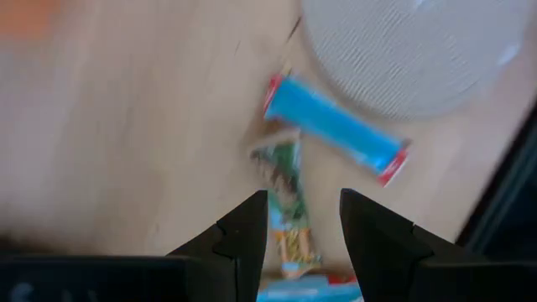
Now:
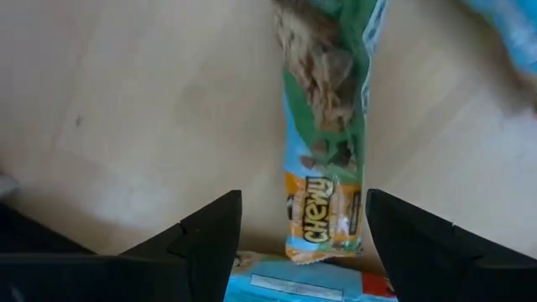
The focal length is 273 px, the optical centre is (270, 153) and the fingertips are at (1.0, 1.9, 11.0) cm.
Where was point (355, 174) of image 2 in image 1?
[305, 222]
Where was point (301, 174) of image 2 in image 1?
[278, 230]
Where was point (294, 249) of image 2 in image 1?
[287, 270]
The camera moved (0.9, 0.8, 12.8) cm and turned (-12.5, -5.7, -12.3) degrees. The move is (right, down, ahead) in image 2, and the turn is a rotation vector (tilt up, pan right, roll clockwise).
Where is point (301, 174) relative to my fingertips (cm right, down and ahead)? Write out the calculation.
Match in image 1: (278, 230)
Lens distortion: small
Corrected for the turn = (278, 230) rotated by (12.5, 5.7, 12.3) degrees = (295, 172)
Disparity in x = 295 - 301 = -6 px, too small to triangulate
Depth: about 11.9 cm
Right of the camera = (x - centre x) * depth / focal length = (301 - 270) * 11.9 / 273 = 1.4 cm
Down from the camera = (y - centre y) * depth / focal length = (174 - 153) * 11.9 / 273 = 0.9 cm
Offset = (right, down, depth) - fingertips = (1.4, 0.9, 11.9) - (1.0, 1.9, 11.0) = (0.4, -1.0, 0.9) cm
Between the fingers? maybe
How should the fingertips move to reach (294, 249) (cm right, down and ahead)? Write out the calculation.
Match in image 1: (287, 270)
Lens distortion: small
Corrected for the turn = (287, 270) rotated by (12.5, 5.7, 12.3) degrees = (295, 209)
Disparity in y = 209 - 249 = -40 px
Pixels from centre = 209 - 153 = 56 px
Depth = (focal length * move down - pixels from centre * move ahead) / disparity = (273 * 0.8 - 56 * 12.8) / (-40) = (218.4 - 716.8) / (-40) = -498.4 / (-40) = 12.5 cm
Right of the camera = (x - centre x) * depth / focal length = (294 - 270) * 12.5 / 273 = 1.1 cm
Down from the camera = (y - centre y) * depth / focal length = (249 - 153) * 12.5 / 273 = 4.4 cm
Offset = (right, down, depth) - fingertips = (1.1, 4.4, 12.5) - (1.0, 1.9, 11.0) = (0.1, 2.5, 1.5) cm
Between the fingers? no
